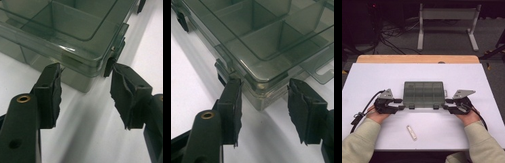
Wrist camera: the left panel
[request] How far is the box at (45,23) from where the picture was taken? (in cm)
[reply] 13.8 cm.
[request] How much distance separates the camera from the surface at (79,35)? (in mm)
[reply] 144 mm.
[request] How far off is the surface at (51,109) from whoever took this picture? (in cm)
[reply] 7.1 cm.
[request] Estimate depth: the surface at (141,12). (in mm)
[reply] 208 mm.
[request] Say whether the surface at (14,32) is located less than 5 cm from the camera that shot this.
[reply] No.
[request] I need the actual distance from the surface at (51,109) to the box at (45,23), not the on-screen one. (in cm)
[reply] 9.8 cm.
